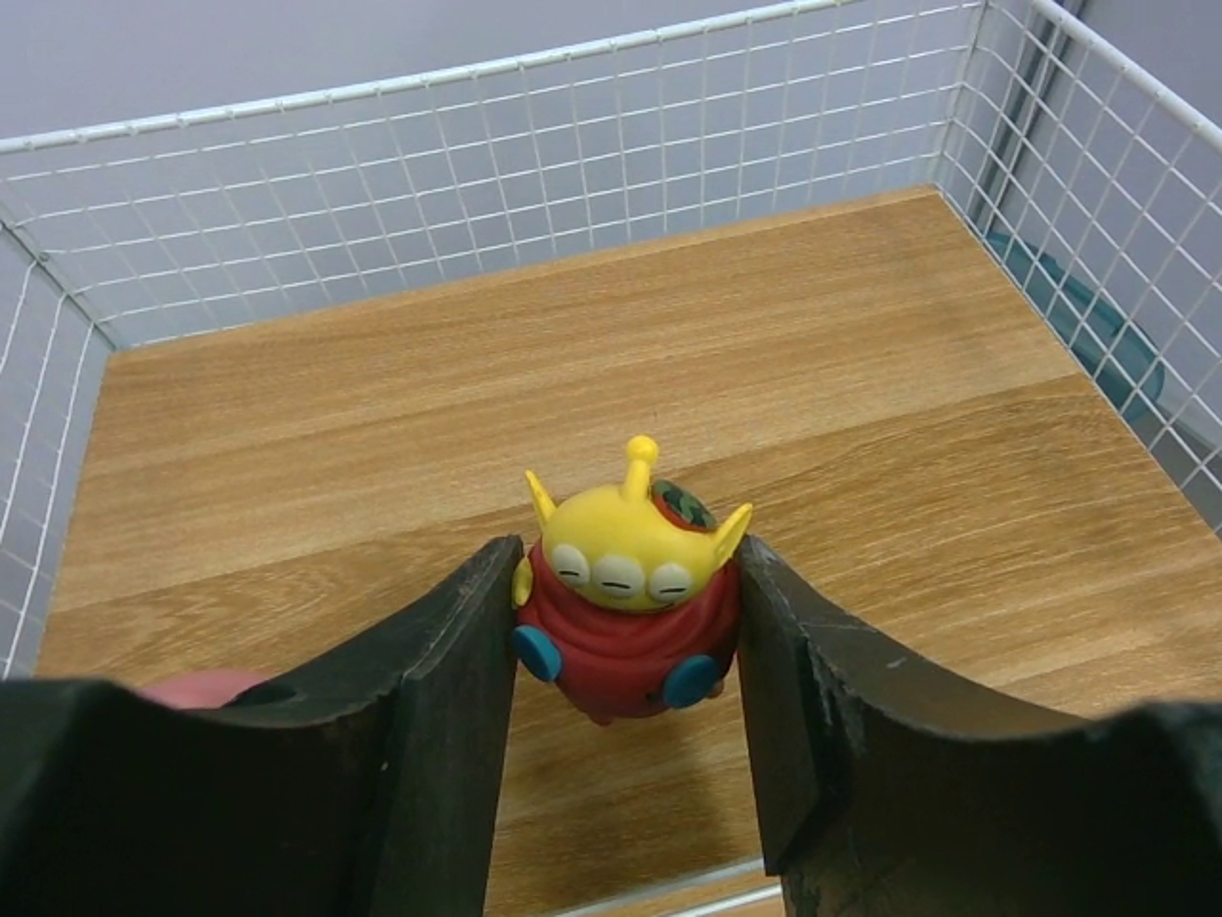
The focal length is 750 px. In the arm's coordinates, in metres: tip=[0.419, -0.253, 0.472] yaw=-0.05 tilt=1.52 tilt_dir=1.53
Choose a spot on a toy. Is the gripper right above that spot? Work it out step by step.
Toy: at (625, 583)
Going straight down, the gripper lands at: (625, 555)
Offset right in the image ≈ 0.002 m
Offset up in the image ≈ -0.021 m
Image right, in the arm's axes = (cos(yaw), sin(yaw)) = (cos(-0.05), sin(-0.05)) = (0.999, -0.050)
Image up, in the arm's axes = (-sin(yaw), cos(yaw)) = (0.050, 0.999)
Move = offset right × image right + offset up × image up = 0.002 × (0.999, -0.050) + (-0.021) × (0.050, 0.999) = (0.001, -0.021) m
Goal = tip + move = (0.419, -0.253) + (0.001, -0.021) = (0.420, -0.274) m
Length of the move = √(0.001² + (-0.021)²) = 0.021 m
Lined up (within 0.02 m)? 0.021 ≥ 0.02, so no
